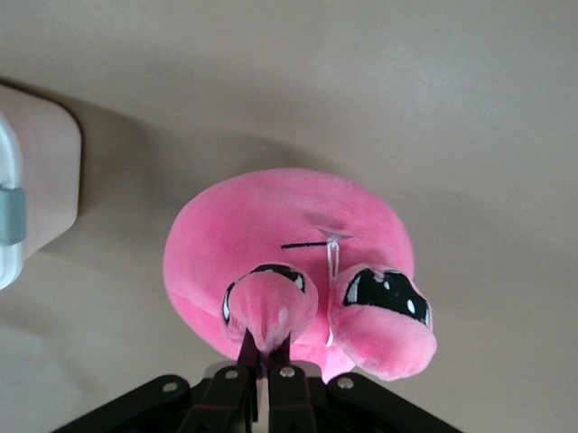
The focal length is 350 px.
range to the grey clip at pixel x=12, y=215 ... 36.4 cm.
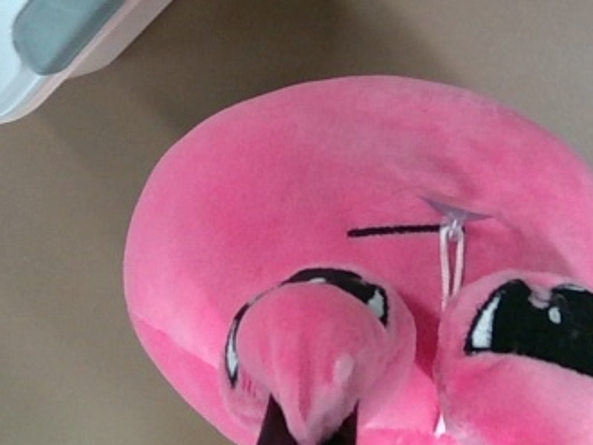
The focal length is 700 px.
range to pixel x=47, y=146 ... 60.6 cm.
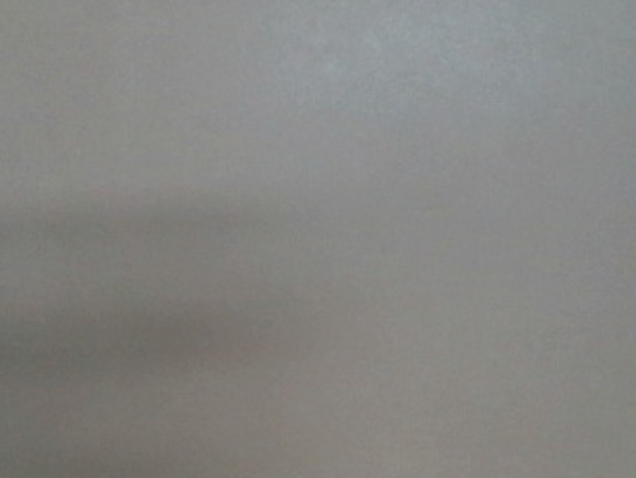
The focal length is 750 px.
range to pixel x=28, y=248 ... 58.8 cm.
